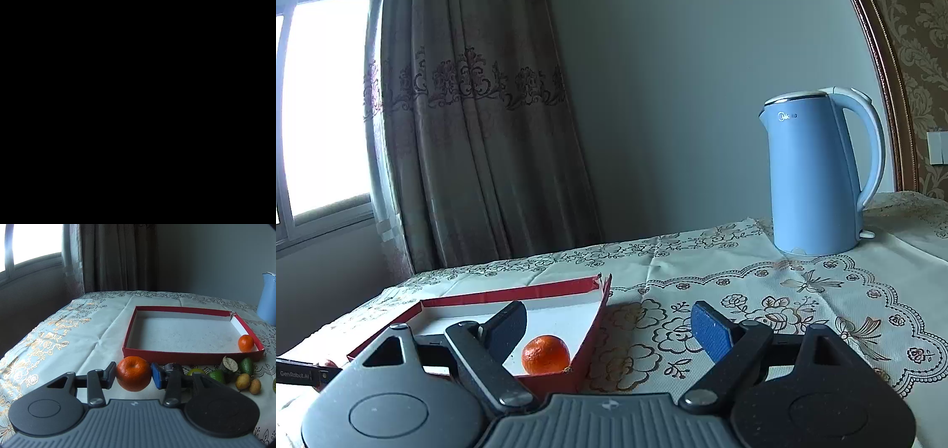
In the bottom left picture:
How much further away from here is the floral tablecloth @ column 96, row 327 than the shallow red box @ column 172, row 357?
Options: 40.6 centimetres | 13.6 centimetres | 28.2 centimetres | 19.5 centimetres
13.6 centimetres
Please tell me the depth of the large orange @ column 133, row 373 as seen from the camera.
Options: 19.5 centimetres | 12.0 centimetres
12.0 centimetres
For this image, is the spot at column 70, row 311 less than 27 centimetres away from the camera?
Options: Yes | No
No
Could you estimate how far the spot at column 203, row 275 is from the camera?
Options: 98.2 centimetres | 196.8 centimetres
98.2 centimetres
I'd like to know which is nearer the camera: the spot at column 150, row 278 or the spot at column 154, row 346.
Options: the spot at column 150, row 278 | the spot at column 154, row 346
the spot at column 154, row 346
